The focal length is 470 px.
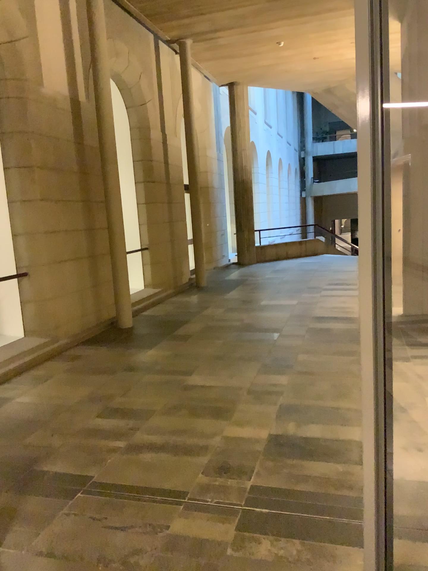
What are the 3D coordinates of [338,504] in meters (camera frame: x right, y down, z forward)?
(0.63, 1.13, 2.38)

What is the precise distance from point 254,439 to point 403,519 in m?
1.05

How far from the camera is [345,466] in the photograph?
8.90 feet

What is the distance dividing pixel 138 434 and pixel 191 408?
529 millimetres

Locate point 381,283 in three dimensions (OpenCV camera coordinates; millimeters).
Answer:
(524, 13, 1480)

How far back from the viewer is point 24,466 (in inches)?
115

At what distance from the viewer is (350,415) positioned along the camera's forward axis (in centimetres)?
332

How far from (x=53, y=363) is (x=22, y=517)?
2594 mm

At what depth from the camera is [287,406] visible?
3.57 meters

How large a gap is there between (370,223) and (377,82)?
384mm

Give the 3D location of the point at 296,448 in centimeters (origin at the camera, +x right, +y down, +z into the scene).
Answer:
(52, 104, 293)

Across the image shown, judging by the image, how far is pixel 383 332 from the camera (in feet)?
4.98

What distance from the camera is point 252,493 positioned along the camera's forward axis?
2508 mm

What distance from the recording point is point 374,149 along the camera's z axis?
1315 millimetres

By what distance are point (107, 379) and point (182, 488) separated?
6.55 feet

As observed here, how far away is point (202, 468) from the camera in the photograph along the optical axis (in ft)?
9.09

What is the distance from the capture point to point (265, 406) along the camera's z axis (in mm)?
3604

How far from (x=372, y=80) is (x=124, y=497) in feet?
7.55
